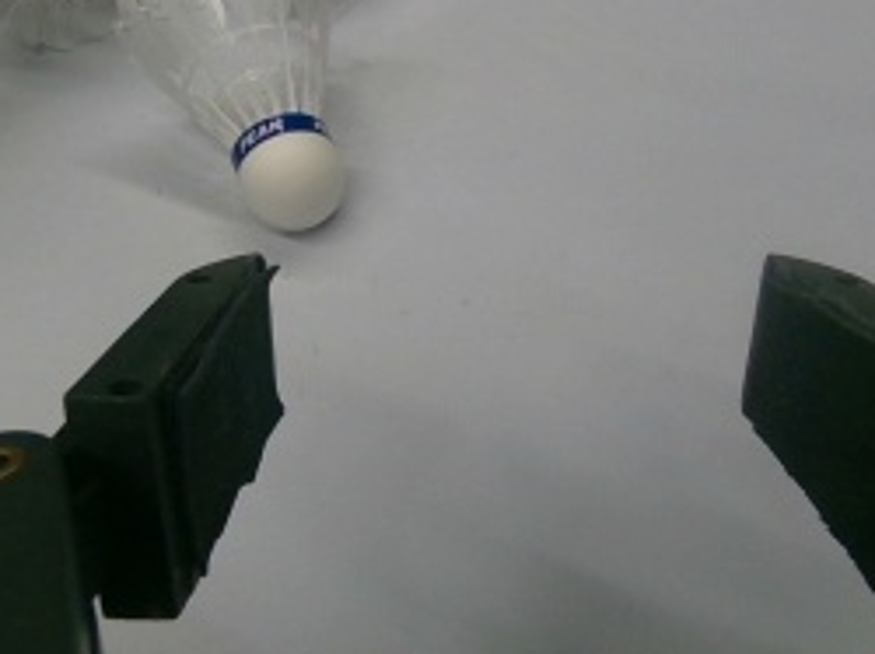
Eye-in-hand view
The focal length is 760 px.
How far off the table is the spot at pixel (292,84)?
3.0 cm.
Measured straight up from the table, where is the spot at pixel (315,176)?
1.8 cm.
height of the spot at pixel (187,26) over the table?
4.2 cm.
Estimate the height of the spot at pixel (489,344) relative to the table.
0.0 cm.
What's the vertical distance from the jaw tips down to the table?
4.1 cm.
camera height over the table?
12.8 cm.
